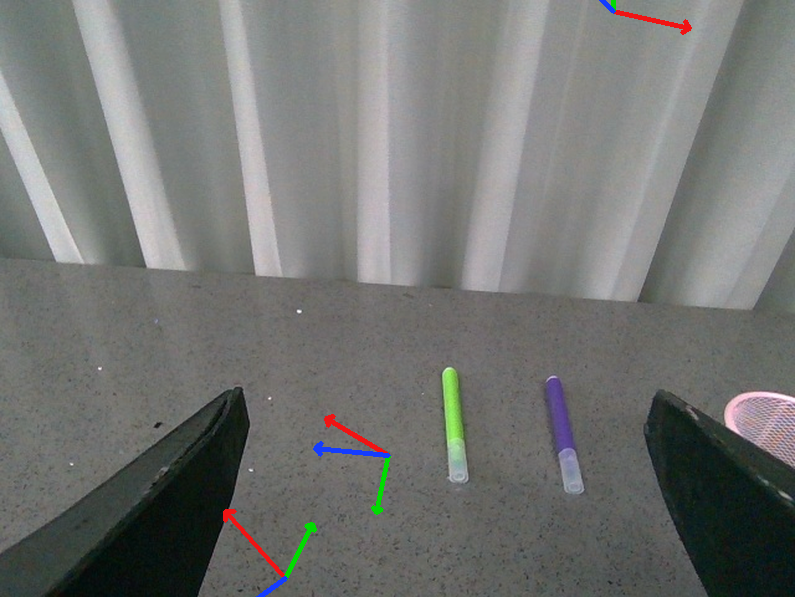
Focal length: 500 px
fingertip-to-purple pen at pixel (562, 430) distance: 39 cm
